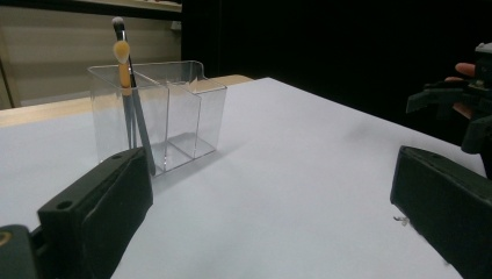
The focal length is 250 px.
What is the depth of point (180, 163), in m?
0.282
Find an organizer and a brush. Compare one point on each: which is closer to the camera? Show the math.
Organizer: pixel (180, 98), depth ≈ 23.9 cm
Brush: pixel (122, 48), depth ≈ 16.3 cm
Depths: 16.3 < 23.9
Closer to the camera: brush
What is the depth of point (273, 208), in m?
0.255
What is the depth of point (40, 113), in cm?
37.2
